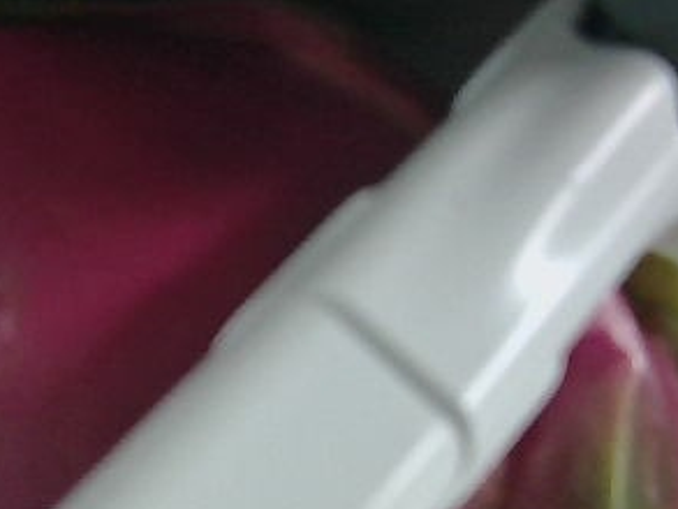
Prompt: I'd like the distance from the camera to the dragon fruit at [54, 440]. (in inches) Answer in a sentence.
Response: Looking through the camera, the dragon fruit at [54, 440] is about 3.1 in away.

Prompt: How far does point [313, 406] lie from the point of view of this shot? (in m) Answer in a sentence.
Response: Measured from the camera, point [313, 406] is 0.061 m away.

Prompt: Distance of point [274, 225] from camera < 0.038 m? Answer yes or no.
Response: no

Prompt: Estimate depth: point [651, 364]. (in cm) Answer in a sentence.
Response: The distance from the camera to point [651, 364] is 9.5 cm.

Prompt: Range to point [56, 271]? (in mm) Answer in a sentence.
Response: Point [56, 271] has a depth from the camera of 82 mm.

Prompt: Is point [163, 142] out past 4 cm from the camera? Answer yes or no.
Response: yes

